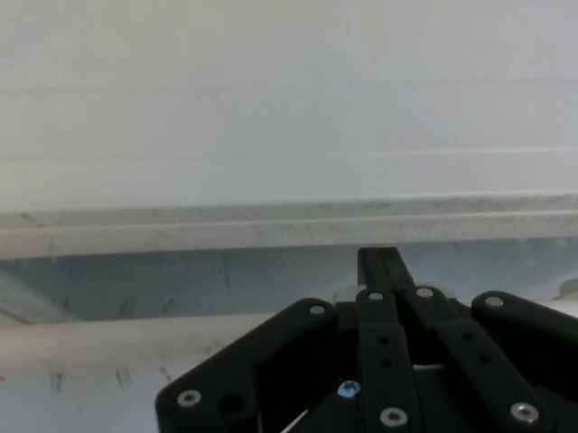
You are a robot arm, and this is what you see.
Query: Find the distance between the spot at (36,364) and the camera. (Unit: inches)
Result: 8.0 in
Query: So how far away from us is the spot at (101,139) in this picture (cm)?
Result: 23.1 cm
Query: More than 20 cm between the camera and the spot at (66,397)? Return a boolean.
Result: True
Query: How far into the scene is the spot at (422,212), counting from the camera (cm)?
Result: 23.2 cm
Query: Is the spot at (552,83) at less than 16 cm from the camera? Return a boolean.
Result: False
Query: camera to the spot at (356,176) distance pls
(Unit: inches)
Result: 9.0 in
